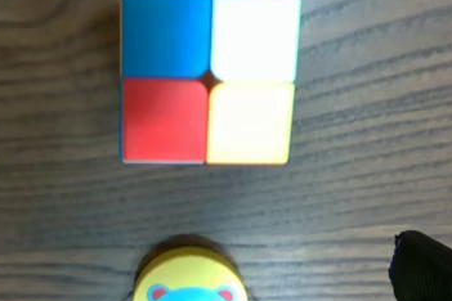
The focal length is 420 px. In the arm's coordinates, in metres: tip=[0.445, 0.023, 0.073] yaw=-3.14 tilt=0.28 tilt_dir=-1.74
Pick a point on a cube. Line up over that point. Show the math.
Cube: at (207, 39)
Spot straight below the gripper: (178, 143)
Offset right in the picture ≈ 0.007 m
Offset up in the picture ≈ 0.045 m
Picture right, in the arm's axes = (cos(yaw), sin(yaw)) = (cos(-3.14), sin(-3.14)) = (-1.000, -0.002)
Picture up, in the arm's axes = (-sin(yaw), cos(yaw)) = (0.002, -1.000)
Move = offset right * picture right + offset up * picture up = 0.007 * (-1.000, -0.002) + 0.045 * (0.002, -1.000) = (-0.007, -0.045) m
New position = tip + move = (0.445, 0.023) + (-0.007, -0.045) = (0.438, -0.022) m
Distance to move = sqrt((-0.007)^2 + (-0.045)^2) = 0.046 m
Lined up to begin with (within 0.02 m)? 0.046 >= 0.02, so no
